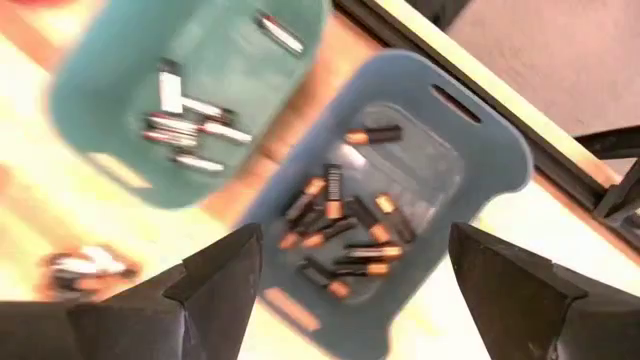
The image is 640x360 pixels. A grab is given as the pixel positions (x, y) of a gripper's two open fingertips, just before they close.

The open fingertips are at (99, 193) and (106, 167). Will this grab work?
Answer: No

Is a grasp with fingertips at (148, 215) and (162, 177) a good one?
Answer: Yes

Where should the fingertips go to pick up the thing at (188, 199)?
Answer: [[148, 213], [157, 180]]

